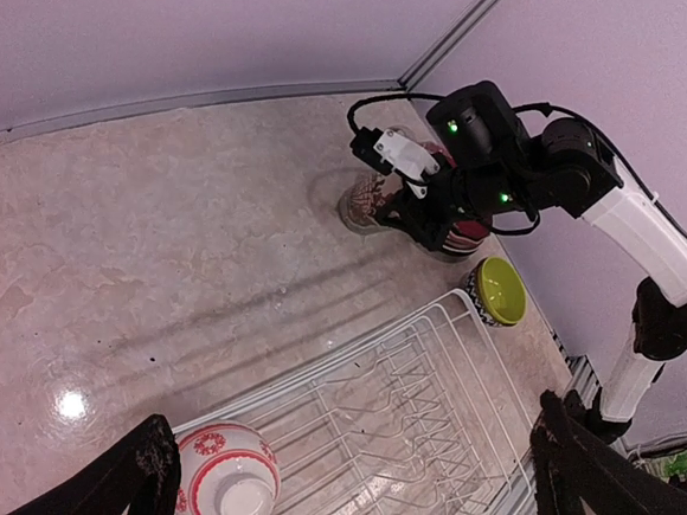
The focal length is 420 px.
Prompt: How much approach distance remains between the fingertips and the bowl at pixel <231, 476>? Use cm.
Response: 10.7 cm from the fingertips.

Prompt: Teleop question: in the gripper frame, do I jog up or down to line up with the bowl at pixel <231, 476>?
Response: Move the gripper down.

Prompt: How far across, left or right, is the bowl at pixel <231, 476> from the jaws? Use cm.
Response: Close to 9.1 cm left.

